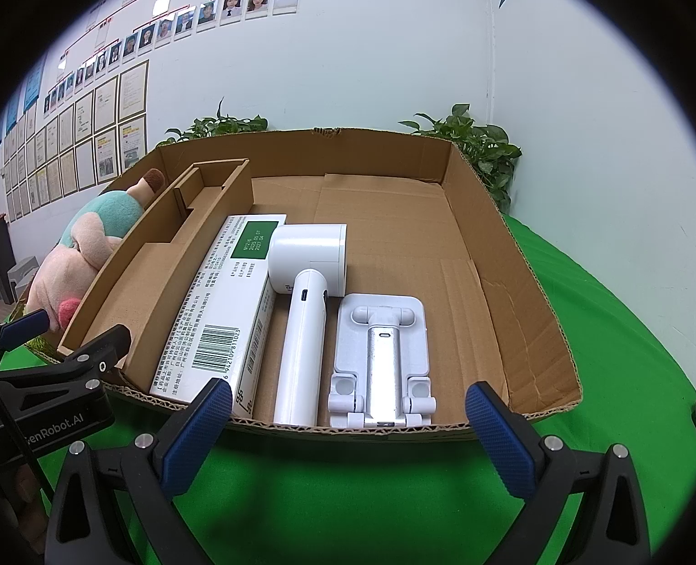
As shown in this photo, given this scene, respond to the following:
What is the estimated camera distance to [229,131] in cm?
94.6

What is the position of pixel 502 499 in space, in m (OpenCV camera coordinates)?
(0.094, 0.129, 0.110)

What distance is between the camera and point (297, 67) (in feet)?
3.124

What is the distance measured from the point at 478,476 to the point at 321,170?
393mm

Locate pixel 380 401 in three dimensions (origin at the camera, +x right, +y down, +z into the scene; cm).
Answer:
(2.0, 7.2, 15.7)

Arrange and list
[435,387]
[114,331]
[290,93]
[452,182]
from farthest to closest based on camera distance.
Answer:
1. [290,93]
2. [452,182]
3. [435,387]
4. [114,331]

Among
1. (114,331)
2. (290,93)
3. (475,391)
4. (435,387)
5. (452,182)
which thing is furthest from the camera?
(290,93)

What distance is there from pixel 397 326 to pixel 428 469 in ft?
0.331

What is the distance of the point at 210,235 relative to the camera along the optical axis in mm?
220

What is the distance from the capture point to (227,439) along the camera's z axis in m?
0.145

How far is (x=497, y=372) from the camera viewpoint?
7.23 inches

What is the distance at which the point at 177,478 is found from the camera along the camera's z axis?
0.053 m

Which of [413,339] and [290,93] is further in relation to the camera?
[290,93]

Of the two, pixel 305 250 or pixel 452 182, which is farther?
pixel 452 182

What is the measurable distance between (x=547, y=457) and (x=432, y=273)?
0.691 feet

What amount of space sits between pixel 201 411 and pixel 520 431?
0.340ft

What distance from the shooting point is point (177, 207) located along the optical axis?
0.266 m

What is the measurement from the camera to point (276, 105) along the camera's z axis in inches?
41.08

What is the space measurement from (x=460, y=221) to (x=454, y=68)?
1.108m

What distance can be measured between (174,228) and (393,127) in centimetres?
108.7

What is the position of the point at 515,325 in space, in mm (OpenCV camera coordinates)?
(124, 30, 177)

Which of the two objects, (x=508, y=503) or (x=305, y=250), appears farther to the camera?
(x=305, y=250)

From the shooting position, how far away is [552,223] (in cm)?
63.0
